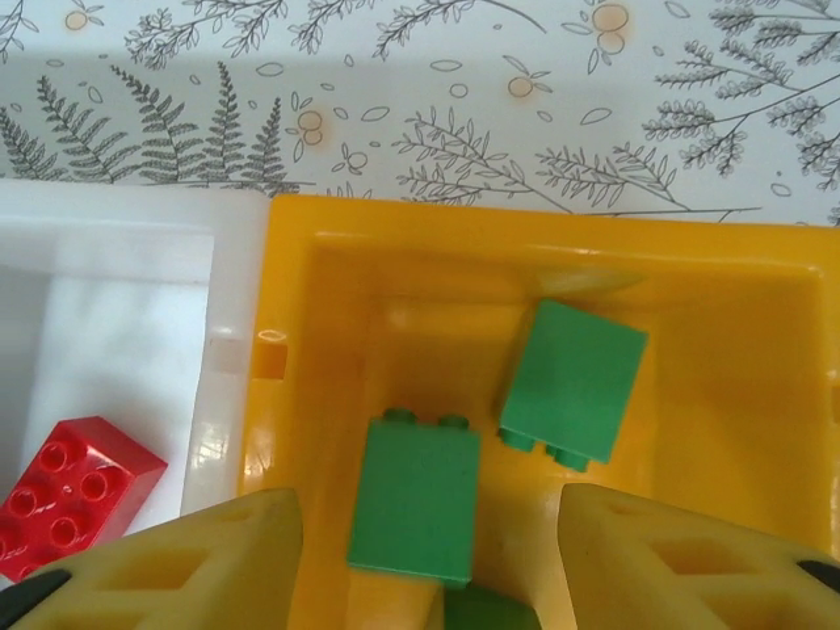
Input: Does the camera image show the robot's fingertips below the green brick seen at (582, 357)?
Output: Yes.
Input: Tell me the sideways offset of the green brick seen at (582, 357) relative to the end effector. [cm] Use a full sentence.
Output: The lateral move that lines the hand up with the green brick seen at (582, 357) is 4.4 cm right.
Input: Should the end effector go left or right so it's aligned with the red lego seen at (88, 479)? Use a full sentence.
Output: Relative to my fingers, the red lego seen at (88, 479) is on my left.
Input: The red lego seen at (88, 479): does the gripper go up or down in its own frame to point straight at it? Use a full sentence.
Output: To aim directly at the red lego seen at (88, 479), the end effector must shift, in its own frame, down.
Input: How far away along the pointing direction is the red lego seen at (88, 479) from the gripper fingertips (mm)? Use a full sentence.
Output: The red lego seen at (88, 479) lies ahead of the gripper tips, along the gripper axis, by 53 mm.
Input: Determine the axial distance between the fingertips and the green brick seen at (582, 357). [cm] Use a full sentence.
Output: The forward offset of the green brick seen at (582, 357) from the gripper's fingertips along the gripper's pointing direction is 5.6 cm.
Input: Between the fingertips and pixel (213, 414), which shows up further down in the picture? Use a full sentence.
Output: In the picture, the fingertips appear further down.
